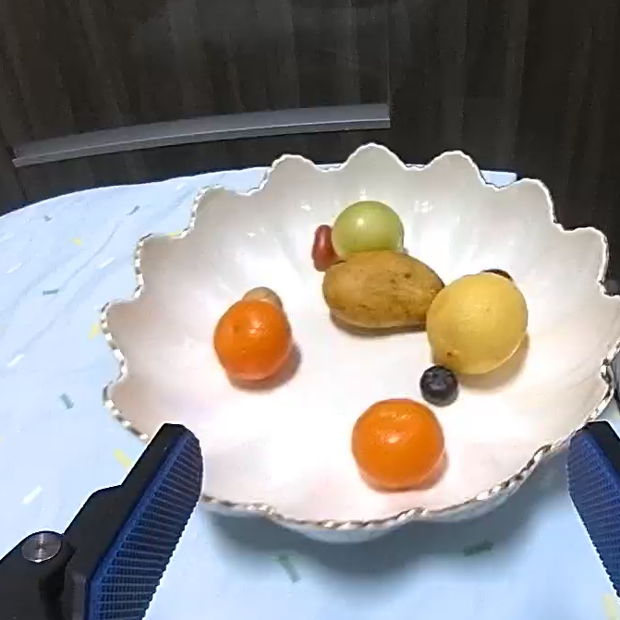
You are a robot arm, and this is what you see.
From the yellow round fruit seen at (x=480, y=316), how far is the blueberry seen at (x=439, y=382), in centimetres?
4.5 cm
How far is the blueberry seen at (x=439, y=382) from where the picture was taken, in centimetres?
31.1 cm
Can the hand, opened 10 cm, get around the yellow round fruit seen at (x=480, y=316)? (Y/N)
Y
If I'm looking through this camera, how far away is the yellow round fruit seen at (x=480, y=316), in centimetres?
29.7 cm
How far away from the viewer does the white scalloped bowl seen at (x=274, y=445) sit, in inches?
11.6 in
